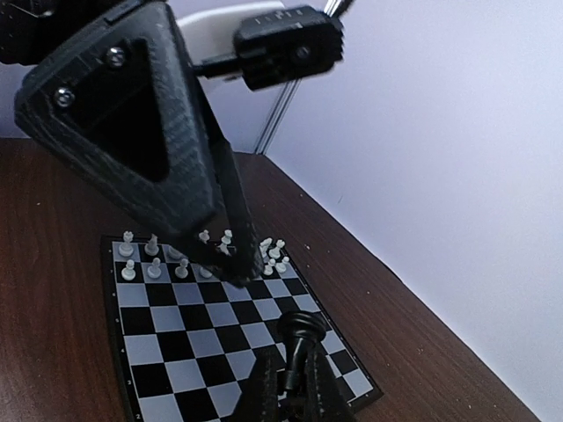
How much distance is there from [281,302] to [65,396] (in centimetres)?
27.2

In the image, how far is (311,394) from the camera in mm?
67

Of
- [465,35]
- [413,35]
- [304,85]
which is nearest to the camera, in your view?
[465,35]

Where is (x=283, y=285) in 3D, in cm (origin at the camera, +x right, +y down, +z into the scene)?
(-0.3, 10.5, 40.2)

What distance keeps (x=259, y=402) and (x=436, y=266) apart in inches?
24.29

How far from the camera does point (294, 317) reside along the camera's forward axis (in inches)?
3.87

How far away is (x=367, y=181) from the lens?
2.259 feet

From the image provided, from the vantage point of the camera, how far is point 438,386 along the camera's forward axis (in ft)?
1.21

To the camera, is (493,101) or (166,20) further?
(493,101)

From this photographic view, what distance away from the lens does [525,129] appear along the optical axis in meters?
0.44

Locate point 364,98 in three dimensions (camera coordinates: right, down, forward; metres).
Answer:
(0.194, -0.272, 0.683)

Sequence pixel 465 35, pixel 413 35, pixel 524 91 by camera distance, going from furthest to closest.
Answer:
pixel 413 35 > pixel 465 35 > pixel 524 91

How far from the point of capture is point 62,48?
71 mm

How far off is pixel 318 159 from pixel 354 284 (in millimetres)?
375

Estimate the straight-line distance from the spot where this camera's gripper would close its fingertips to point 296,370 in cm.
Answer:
1.4

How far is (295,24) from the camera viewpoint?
0.12m

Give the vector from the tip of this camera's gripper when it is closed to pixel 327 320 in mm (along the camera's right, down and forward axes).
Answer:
(55, 95, 288)

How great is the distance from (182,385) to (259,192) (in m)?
0.47

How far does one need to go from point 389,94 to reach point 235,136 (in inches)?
17.13

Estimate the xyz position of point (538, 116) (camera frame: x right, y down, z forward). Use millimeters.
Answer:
(499, -182, 421)

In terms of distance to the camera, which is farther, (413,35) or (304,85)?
(304,85)

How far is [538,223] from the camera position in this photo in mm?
434

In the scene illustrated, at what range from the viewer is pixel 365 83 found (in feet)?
2.23

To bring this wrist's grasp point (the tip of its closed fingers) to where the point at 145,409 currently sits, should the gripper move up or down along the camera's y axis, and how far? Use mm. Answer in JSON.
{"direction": "down", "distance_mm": 108}

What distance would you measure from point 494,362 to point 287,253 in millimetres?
516

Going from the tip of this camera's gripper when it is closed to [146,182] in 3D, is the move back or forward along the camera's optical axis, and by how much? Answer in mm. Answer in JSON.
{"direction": "back", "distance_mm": 24}

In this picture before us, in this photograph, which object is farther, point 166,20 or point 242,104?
point 242,104
